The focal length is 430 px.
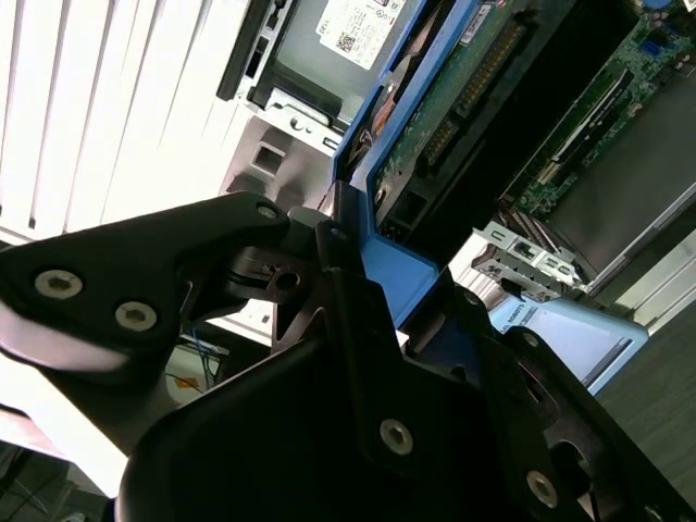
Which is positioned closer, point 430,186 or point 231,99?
point 430,186

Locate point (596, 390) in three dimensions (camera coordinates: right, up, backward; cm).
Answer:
(37.2, -19.8, -63.5)

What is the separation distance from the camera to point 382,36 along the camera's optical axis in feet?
0.912

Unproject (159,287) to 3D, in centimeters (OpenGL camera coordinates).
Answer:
(-3.3, -0.5, -7.5)

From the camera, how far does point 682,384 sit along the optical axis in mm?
1838

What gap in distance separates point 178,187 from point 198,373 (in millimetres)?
1275

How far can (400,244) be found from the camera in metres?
0.131

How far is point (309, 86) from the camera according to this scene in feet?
0.971

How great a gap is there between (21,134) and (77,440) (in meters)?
0.547

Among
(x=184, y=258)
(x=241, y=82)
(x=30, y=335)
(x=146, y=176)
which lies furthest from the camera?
(x=146, y=176)

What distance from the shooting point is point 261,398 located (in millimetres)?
69

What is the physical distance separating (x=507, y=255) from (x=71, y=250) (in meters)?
0.380

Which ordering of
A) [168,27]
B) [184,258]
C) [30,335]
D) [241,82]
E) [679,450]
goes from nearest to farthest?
1. [30,335]
2. [184,258]
3. [241,82]
4. [168,27]
5. [679,450]

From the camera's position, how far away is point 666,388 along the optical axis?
73.16 inches

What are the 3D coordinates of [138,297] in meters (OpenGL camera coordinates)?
(-0.035, -0.007, -0.071)

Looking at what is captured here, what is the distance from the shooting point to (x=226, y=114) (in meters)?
0.460

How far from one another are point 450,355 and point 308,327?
3.9cm

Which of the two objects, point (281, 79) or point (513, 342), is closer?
point (513, 342)

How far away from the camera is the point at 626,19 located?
0.099 m

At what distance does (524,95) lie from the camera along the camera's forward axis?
0.111 m

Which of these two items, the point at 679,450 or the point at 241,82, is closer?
the point at 241,82

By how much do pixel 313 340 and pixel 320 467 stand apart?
0.027m

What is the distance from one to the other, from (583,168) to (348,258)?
1.469ft
